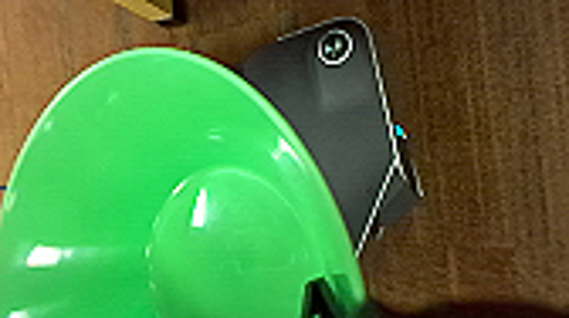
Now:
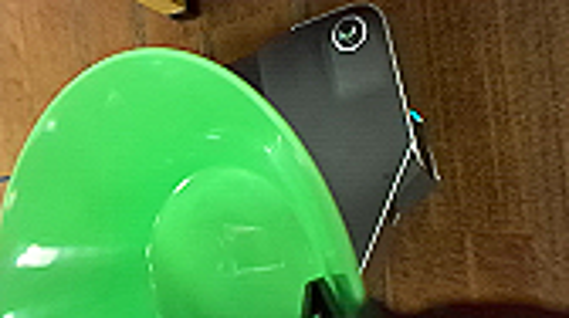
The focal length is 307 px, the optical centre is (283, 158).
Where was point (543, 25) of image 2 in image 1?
[522, 44]
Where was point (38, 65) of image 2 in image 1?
[19, 68]
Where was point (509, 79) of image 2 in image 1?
[490, 96]
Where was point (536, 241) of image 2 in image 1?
[516, 255]
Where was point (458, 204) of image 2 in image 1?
[441, 218]
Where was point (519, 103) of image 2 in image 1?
[499, 120]
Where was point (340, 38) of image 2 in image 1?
[326, 52]
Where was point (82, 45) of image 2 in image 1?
[66, 49]
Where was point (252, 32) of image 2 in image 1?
[240, 41]
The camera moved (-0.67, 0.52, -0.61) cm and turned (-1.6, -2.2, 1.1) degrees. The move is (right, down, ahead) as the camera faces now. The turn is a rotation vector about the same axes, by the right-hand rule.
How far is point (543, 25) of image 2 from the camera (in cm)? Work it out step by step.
In image 1: (522, 44)
Lens distortion: small
Without the rotation = (522, 44) rotated by (1.6, 2.2, -1.1) degrees = (542, 25)
Disparity in x = 542 - 543 = -1 px, too small to triangulate
Depth ~ 59.0 cm
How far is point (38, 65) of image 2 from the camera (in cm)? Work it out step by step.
In image 1: (19, 68)
Lens distortion: small
Without the rotation = (19, 68) rotated by (1.6, 2.2, -1.1) degrees = (35, 66)
Disparity in x = 35 - 38 = -3 px, too small to triangulate
Depth ~ 137.5 cm
